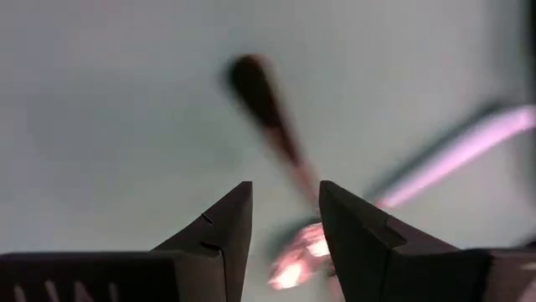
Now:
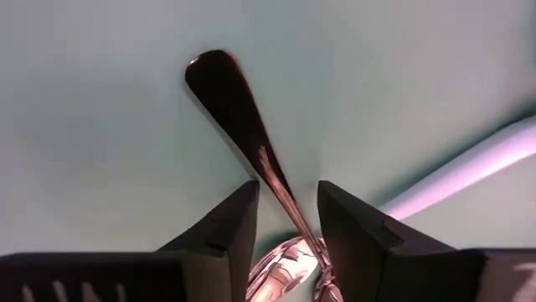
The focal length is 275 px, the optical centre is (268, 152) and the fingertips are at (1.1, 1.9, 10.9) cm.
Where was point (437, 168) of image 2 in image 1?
[422, 157]
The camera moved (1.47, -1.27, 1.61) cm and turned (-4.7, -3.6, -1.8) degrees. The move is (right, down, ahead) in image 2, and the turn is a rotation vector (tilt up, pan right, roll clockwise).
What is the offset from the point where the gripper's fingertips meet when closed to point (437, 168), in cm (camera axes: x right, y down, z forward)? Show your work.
In image 1: (422, 157)
Lens distortion: small
With the camera's turn undone = (422, 157) rotated by (4.7, 3.6, 1.8) degrees = (446, 139)
Disparity in y = 139 − 168 = -29 px
Pixels from centre = 139 − 152 = -13 px
Depth = (focal length × move down − pixels from centre × move ahead) ÷ disparity = (275 × (-1.27) − (-13) × 1.61) ÷ (-29) = (-349.25 − (-20.93)) ÷ (-29) = -328.32 ÷ (-29) = 11.3 cm
Right of the camera = (x − centre x) × depth ÷ focal length = (437 − 268) × 11.3 ÷ 275 = 6.9 cm
Down from the camera = (y − centre y) × depth ÷ focal length = (168 − 152) × 11.3 ÷ 275 = 0.7 cm
From the fingertips = (right, down, depth) − fingertips = (6.9, 0.7, 11.3) − (1.1, 1.9, 10.9) = (5.8, -1.2, 0.4) cm
Between the fingers? no
